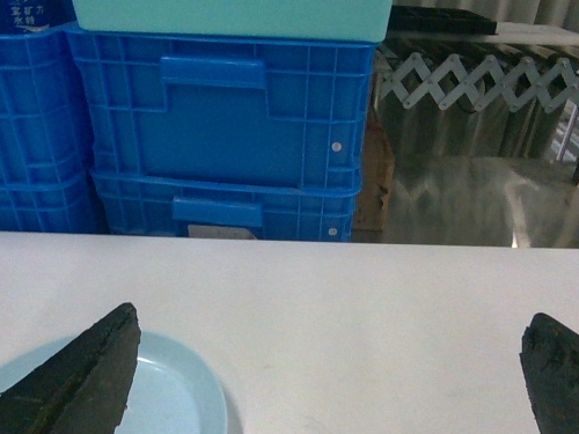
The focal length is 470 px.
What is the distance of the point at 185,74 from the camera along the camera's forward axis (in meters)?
0.46

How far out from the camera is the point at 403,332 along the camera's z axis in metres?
0.41

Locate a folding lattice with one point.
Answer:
[490,79]

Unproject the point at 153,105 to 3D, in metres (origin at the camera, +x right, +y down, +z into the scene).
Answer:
(-0.143, -0.117, 0.488)

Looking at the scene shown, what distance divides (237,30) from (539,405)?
419mm

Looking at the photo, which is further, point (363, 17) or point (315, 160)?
point (315, 160)

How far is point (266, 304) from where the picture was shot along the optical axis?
43.3 cm

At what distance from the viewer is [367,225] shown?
904mm

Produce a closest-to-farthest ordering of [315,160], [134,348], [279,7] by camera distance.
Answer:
[134,348] → [279,7] → [315,160]

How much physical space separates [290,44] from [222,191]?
0.18 m

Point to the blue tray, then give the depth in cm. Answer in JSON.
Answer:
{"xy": [171, 416], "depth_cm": 31.9}

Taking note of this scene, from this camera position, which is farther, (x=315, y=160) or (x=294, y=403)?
(x=315, y=160)

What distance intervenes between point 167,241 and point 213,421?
0.24 metres

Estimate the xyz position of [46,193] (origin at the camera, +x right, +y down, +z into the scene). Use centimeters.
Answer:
(-26.7, -2.6, 50.8)

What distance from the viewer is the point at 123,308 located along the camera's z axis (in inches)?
3.73

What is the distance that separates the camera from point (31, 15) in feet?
2.38

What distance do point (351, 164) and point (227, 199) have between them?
0.479ft

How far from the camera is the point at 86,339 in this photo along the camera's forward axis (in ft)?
0.28

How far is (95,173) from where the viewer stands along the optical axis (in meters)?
0.53
